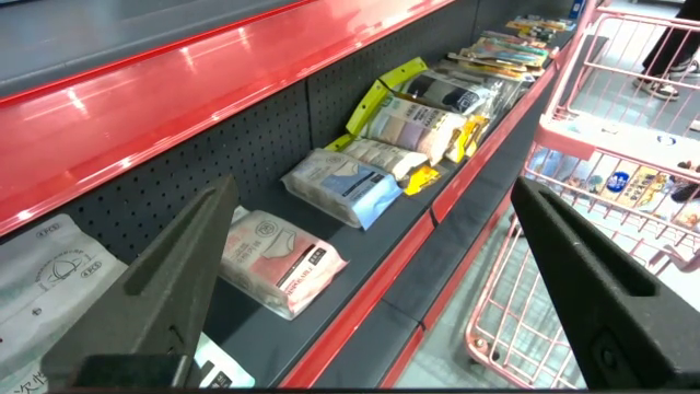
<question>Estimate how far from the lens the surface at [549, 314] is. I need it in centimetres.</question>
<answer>107.3 centimetres</answer>
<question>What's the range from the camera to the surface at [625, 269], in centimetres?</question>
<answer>8.7 centimetres</answer>
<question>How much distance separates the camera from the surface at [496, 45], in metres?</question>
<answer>1.188 metres</answer>
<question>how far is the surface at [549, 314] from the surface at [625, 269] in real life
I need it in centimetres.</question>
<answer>116.7 centimetres</answer>
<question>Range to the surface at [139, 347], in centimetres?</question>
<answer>6.9 centimetres</answer>
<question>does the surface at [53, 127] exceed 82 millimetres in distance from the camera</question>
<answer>Yep</answer>
